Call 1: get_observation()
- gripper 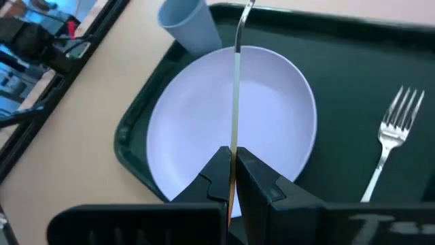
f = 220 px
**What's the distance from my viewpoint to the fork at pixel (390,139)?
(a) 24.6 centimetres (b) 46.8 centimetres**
a

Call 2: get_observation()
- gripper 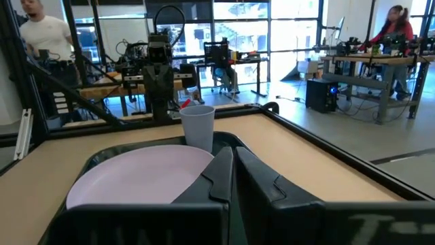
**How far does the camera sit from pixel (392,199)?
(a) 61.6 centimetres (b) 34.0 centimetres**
b

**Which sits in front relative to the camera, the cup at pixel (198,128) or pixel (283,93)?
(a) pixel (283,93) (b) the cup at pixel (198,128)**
b

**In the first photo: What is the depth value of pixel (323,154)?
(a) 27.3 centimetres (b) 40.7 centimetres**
a

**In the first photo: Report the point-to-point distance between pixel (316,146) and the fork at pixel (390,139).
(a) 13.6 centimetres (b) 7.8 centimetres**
b

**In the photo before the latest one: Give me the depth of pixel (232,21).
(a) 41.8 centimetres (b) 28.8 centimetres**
a

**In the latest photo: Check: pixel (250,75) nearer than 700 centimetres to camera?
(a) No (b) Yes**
b

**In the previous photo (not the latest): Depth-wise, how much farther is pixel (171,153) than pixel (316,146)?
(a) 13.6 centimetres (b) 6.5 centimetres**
b

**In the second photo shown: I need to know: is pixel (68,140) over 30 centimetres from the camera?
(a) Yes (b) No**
a

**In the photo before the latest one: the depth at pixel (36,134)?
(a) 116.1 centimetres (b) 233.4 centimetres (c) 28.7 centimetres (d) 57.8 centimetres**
d

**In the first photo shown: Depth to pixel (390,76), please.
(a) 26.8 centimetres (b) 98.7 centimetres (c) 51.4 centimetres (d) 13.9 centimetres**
a

